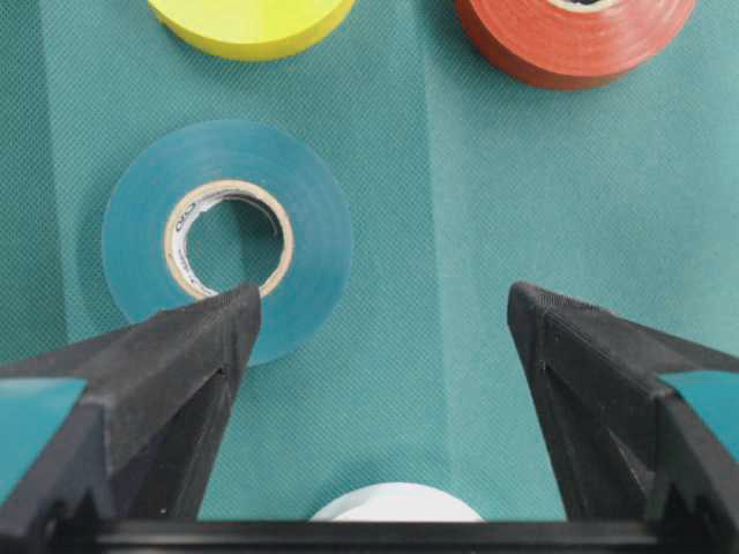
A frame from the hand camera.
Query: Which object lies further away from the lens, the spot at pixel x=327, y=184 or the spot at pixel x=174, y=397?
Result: the spot at pixel x=327, y=184
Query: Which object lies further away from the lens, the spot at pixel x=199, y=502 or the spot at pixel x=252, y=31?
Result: the spot at pixel x=252, y=31
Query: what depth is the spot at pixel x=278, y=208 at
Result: around 21 centimeters
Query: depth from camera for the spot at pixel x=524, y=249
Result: around 23 centimeters
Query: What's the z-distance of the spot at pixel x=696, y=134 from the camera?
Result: around 24 centimeters
